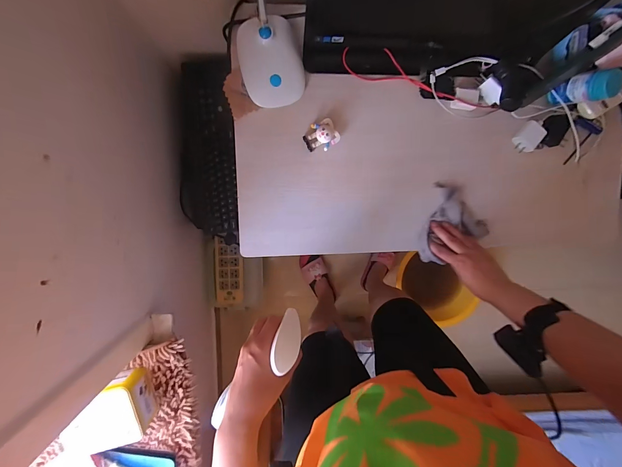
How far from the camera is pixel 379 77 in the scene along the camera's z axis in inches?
21.97

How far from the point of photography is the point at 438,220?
0.592 m

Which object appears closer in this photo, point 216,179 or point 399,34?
point 399,34

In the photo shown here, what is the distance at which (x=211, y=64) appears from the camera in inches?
28.43

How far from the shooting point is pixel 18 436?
325mm

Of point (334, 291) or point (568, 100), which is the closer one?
point (568, 100)

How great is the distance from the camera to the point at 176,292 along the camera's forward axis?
103.7 cm

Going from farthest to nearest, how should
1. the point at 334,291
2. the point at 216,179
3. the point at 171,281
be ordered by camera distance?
the point at 334,291 > the point at 171,281 > the point at 216,179

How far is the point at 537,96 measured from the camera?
578 millimetres

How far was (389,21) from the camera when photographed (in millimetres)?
555

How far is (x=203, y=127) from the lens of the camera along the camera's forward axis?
0.769 metres

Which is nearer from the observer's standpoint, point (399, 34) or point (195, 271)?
point (399, 34)

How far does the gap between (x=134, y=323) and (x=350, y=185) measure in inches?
19.92

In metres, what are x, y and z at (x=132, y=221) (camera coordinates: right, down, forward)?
(-0.346, -0.023, 0.584)

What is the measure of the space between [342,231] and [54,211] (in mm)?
465

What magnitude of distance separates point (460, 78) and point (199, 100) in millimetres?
591

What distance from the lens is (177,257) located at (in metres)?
1.028

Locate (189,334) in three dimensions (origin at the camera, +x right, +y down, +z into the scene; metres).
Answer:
(-0.435, 0.362, 1.079)

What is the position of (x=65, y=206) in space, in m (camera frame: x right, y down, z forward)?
(-0.349, -0.039, 0.429)

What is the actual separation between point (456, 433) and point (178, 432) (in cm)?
62.8

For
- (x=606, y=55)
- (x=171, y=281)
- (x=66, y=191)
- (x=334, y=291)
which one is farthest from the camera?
(x=334, y=291)

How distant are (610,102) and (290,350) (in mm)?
729

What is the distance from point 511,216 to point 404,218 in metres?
1.047
